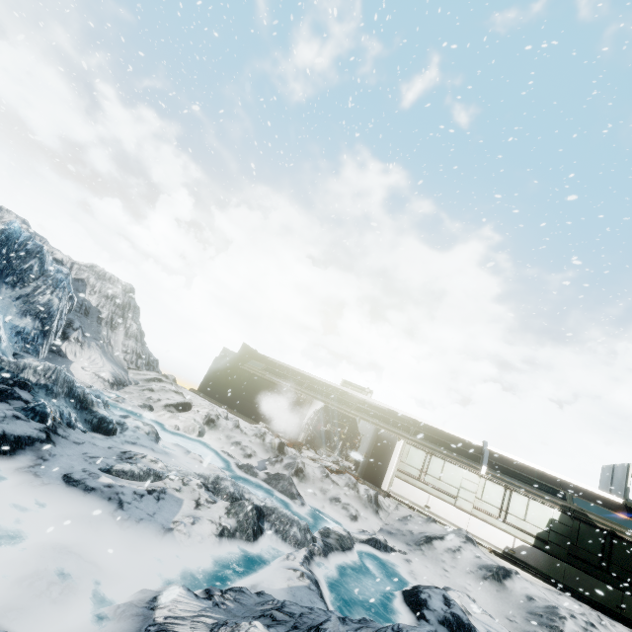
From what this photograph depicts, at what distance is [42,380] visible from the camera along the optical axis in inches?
308

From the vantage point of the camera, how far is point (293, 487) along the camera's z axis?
1163 cm

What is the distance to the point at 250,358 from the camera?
23688 millimetres

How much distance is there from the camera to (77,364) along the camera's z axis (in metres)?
14.9

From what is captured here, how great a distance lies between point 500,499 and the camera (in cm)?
1445

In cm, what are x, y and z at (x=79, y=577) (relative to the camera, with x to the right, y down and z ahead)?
(-286, 316, 383)

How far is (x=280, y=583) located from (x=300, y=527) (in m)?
2.23

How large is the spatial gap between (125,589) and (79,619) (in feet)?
2.31

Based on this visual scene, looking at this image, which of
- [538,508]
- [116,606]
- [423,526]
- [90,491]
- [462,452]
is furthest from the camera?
[462,452]

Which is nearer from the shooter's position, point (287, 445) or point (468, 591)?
point (468, 591)

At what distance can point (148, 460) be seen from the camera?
755cm

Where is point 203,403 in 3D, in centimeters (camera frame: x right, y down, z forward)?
(-658, 513, 1856)

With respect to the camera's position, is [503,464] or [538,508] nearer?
[538,508]

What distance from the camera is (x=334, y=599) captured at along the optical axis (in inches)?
251

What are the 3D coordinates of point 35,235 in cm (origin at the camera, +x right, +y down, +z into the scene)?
(-1770, -507, 1991)

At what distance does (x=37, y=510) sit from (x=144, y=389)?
12.1 metres

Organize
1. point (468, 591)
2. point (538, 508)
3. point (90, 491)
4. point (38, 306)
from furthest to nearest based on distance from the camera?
point (38, 306)
point (538, 508)
point (468, 591)
point (90, 491)

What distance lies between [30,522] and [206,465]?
6077mm

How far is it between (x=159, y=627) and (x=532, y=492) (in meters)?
16.8

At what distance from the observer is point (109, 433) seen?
863cm

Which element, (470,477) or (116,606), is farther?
(470,477)

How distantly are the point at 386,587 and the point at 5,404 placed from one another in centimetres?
1000

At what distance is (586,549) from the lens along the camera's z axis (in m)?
12.9
